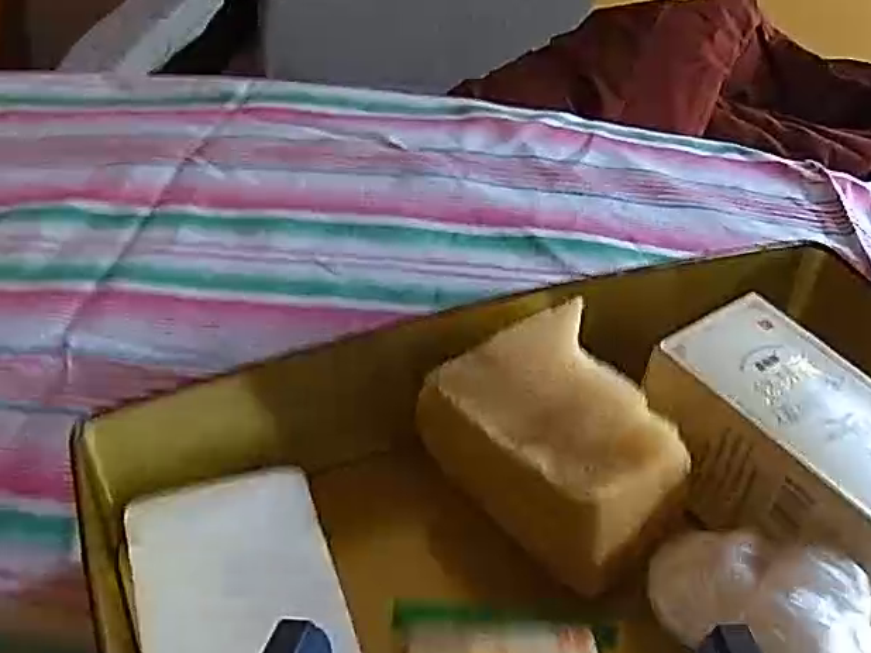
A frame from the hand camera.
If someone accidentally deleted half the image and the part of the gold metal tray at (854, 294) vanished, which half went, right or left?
right

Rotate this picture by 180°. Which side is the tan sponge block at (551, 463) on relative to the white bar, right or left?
left

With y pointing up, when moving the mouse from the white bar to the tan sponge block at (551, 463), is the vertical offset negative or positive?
positive

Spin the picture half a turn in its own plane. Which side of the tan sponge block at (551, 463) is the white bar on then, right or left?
right

